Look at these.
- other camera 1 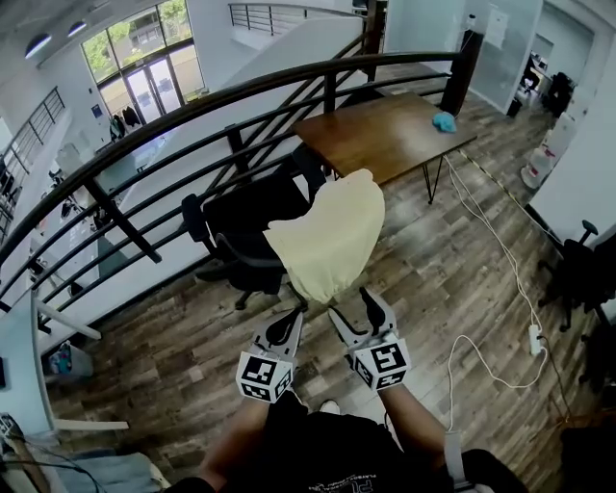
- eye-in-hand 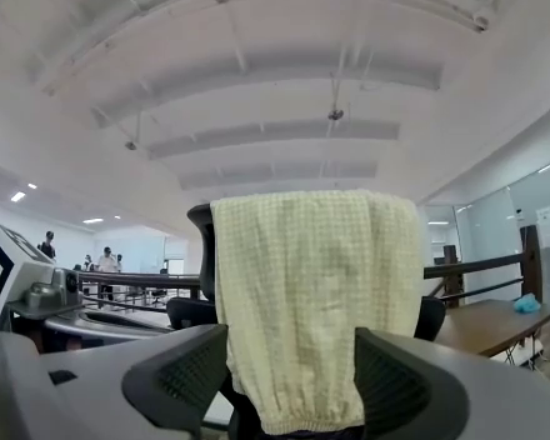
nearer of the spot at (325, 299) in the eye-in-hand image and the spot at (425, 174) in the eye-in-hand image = spot at (325, 299) in the eye-in-hand image
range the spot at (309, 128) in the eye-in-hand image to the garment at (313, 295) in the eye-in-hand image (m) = 3.77
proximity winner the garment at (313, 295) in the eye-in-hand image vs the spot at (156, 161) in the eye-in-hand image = garment at (313, 295) in the eye-in-hand image
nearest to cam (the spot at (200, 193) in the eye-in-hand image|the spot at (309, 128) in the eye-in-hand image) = spot at (309, 128) in the eye-in-hand image
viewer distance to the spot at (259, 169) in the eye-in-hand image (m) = 4.64
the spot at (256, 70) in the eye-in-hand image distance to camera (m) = 2.29
